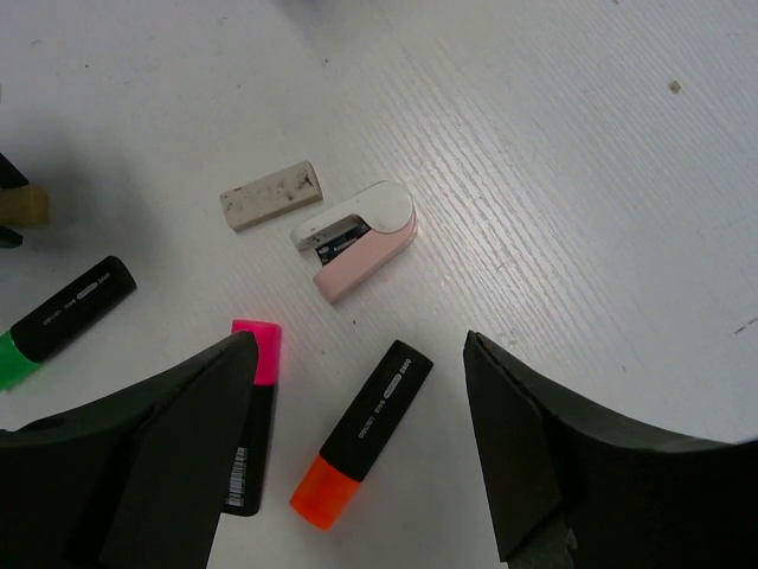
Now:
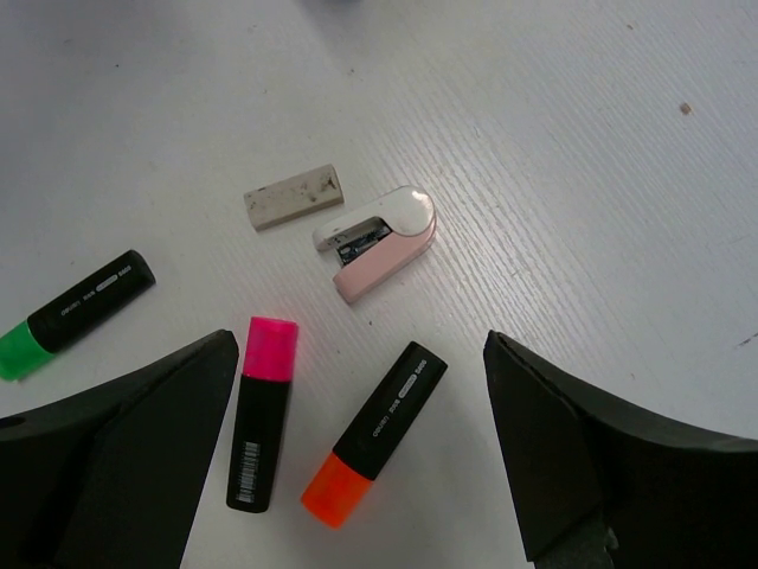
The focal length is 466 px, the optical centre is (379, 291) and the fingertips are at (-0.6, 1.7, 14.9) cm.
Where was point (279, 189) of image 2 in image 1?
[256, 189]
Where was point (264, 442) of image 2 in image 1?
[251, 447]
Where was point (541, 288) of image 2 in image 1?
[528, 281]
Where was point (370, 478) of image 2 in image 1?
[357, 479]
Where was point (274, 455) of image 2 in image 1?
[262, 459]
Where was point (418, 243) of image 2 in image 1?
[399, 240]
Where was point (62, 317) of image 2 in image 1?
[44, 326]
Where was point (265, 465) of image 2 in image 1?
[253, 469]
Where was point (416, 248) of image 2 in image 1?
[397, 244]
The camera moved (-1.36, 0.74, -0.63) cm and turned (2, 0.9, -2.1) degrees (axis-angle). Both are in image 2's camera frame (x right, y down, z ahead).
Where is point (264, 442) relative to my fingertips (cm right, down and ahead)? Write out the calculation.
In image 1: (251, 447)
Lens distortion: small
With the camera's turn undone = (251, 447) rotated by (-2, -0.9, 2.1) degrees = (235, 461)
Disparity in x = 235 - 264 = -29 px
Pixels from centre = 235 - 379 = -144 px
Depth = (focal length * move right - pixels from centre * move ahead) / disparity = (466 * (-1.36) - (-144) * (-0.63)) / (-29) = (-633.76 - 90.72) / (-29) = -724.48 / (-29) = 25.0 cm
Right of the camera = (x - centre x) * depth / focal length = (264 - 379) * 25.0 / 466 = -6.2 cm
Down from the camera = (y - centre y) * depth / focal length = (442 - 291) * 25.0 / 466 = 8.1 cm
From the fingertips = (right, down, depth) - fingertips = (-6.2, 8.1, 25.0) - (-0.6, 1.7, 14.9) = (-5.6, 6.4, 10.1) cm
If I closed now, would that point be between the fingertips? no
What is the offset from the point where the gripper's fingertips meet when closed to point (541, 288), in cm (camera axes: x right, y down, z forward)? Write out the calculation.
In image 1: (528, 281)
Lens distortion: small
With the camera's turn undone = (528, 281) rotated by (-2, -0.9, 2.1) degrees = (520, 303)
Disparity in x = 520 - 541 = -21 px
Pixels from centre = 520 - 379 = 141 px
Depth = (focal length * move right - pixels from centre * move ahead) / disparity = (466 * (-1.36) - 141 * (-0.63)) / (-21) = (-633.76 - (-88.83)) / (-21) = -544.93 / (-21) = 25.9 cm
Right of the camera = (x - centre x) * depth / focal length = (541 - 379) * 25.9 / 466 = 9.0 cm
Down from the camera = (y - centre y) * depth / focal length = (288 - 291) * 25.9 / 466 = -0.2 cm
From the fingertips = (right, down, depth) - fingertips = (9.0, -0.2, 25.9) - (-0.6, 1.7, 14.9) = (9.6, -1.9, 11.0) cm
If I closed now, would that point be between the fingertips? no
